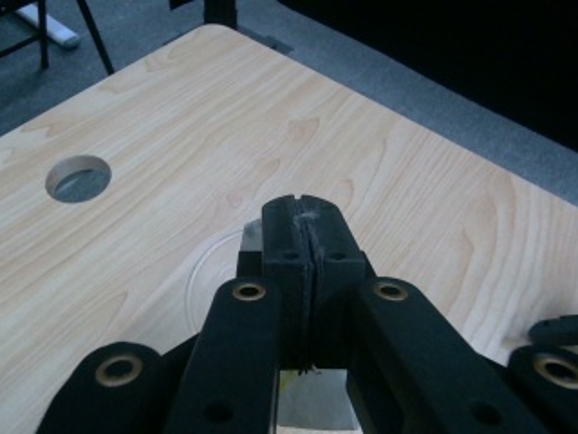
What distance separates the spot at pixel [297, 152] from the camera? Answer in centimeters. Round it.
35 cm
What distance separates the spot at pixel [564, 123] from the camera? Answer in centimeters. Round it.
124 cm
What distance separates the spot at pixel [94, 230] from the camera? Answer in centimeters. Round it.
28 cm
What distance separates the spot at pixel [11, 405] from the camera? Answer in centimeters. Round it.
21 cm
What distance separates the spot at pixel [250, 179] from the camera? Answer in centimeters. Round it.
32 cm
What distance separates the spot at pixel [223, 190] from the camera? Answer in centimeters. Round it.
31 cm
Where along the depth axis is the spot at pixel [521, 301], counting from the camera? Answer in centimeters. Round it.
29 cm
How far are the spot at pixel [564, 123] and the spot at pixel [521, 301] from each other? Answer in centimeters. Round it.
121 cm
